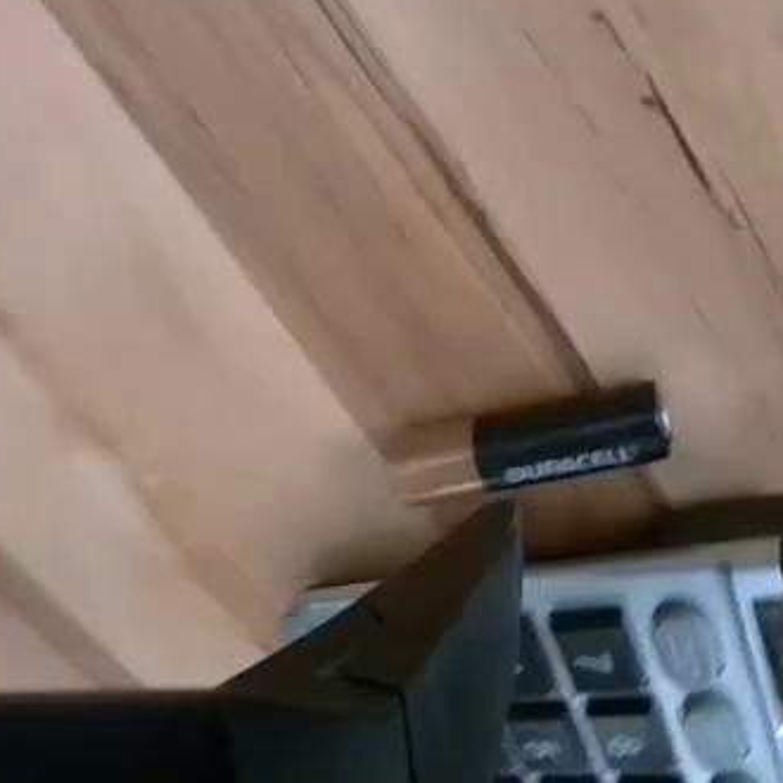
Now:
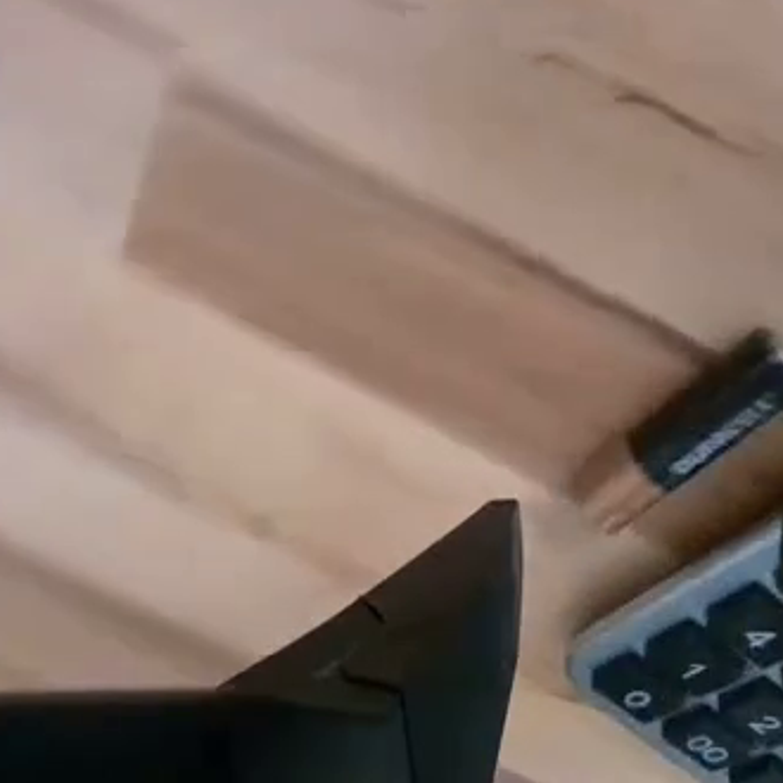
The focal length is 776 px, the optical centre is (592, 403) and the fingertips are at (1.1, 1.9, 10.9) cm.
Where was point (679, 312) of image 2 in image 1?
[582, 325]
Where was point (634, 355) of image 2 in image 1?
[521, 346]
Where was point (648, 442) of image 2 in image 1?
[493, 436]
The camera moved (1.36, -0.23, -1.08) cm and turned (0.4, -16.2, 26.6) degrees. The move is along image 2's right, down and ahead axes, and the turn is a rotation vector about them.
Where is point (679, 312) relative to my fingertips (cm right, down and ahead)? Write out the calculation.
In image 1: (582, 325)
Lens distortion: small
Without the rotation = (582, 325) rotated by (-0.4, 16.2, -26.6) degrees = (764, 290)
Disparity in x = 764 − 679 = 85 px
Pixels from centre = 764 − 592 = 172 px
Depth = (focal length × move right − pixels from centre × move ahead) ÷ disparity = (776 × 1.36 − 172 × (-1.08)) ÷ 85 = (1055.36 − (-185.76)) ÷ 85 = 1241.12 ÷ 85 = 14.6 cm
Right of the camera = (x − centre x) × depth ÷ focal length = (679 − 592) × 14.6 ÷ 776 = 1.6 cm
Down from the camera = (y − centre y) × depth ÷ focal length = (312 − 403) × 14.6 ÷ 776 = -1.7 cm
From the fingertips = (right, down, depth) − fingertips = (1.6, -1.7, 14.6) − (1.1, 1.9, 10.9) = (0.5, -3.6, 3.7) cm
Would the fingertips close on that exact spot? no
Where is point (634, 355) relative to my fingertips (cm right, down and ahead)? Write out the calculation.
In image 1: (521, 346)
Lens distortion: small
Without the rotation = (521, 346) rotated by (-0.4, 16.2, -26.6) degrees = (717, 338)
Disparity in x = 717 − 634 = 83 px
Pixels from centre = 717 − 592 = 125 px
Depth = (focal length × move right − pixels from centre × move ahead) ÷ disparity = (776 × 1.36 − 125 × (-1.08)) ÷ 83 = (1055.36 − (-135)) ÷ 83 = 1190.36 ÷ 83 = 14.3 cm
Right of the camera = (x − centre x) × depth ÷ focal length = (634 − 592) × 14.3 ÷ 776 = 0.8 cm
Down from the camera = (y − centre y) × depth ÷ focal length = (355 − 403) × 14.3 ÷ 776 = -0.9 cm
From the fingertips = (right, down, depth) − fingertips = (0.8, -0.9, 14.3) − (1.1, 1.9, 10.9) = (-0.3, -2.8, 3.4) cm
Would the fingertips close on that exact spot? no
